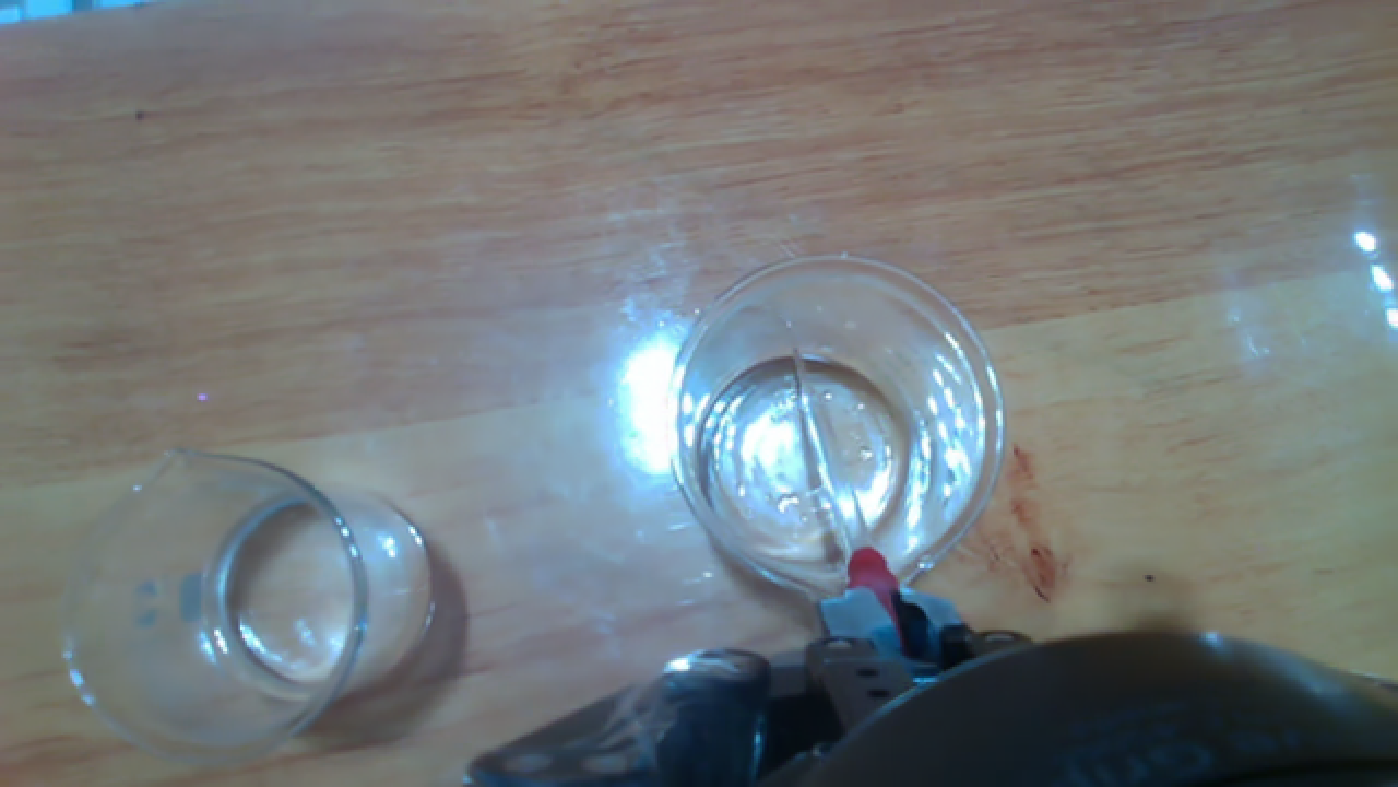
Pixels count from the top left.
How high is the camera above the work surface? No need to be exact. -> 332 mm
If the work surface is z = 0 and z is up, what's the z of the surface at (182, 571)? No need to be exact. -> 19 mm
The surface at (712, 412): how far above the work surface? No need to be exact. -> 15 mm
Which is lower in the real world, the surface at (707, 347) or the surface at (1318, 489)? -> the surface at (1318, 489)
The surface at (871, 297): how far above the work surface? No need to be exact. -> 24 mm
